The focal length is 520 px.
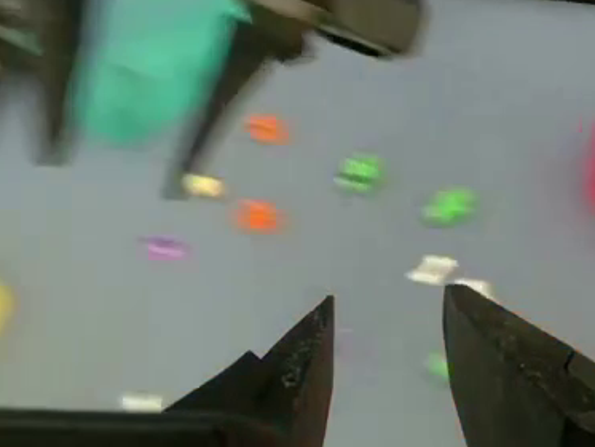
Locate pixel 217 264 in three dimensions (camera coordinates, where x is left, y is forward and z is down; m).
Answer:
(0.059, 0.393, 0.030)

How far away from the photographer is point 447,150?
42.2 cm

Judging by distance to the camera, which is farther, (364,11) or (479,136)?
(479,136)

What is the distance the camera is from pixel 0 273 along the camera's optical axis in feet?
1.339

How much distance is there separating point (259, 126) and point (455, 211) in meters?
0.183

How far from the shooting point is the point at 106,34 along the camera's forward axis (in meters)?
0.520

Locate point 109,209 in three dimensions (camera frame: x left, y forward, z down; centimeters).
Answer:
(15.1, 42.8, -1.1)

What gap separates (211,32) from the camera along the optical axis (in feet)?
1.663

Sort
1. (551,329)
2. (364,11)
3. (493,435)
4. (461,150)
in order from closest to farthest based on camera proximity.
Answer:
(493,435) < (364,11) < (551,329) < (461,150)

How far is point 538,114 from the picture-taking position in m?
0.431

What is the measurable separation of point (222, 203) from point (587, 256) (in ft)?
0.923

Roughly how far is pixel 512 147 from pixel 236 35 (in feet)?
1.029

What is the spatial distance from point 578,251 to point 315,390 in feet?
1.179

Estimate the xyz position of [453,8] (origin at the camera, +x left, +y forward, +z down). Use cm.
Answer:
(-15.6, 50.2, -21.4)

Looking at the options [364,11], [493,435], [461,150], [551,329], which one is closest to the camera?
[493,435]

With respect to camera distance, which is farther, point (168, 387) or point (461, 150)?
point (461, 150)

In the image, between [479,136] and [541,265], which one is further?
[479,136]

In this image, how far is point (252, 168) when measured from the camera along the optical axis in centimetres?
43.4

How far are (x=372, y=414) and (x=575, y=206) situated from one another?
222mm

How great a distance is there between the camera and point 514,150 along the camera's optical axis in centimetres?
41.5

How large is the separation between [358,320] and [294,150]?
0.514ft

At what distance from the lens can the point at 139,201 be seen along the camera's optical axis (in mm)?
428

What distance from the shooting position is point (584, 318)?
13.55 inches
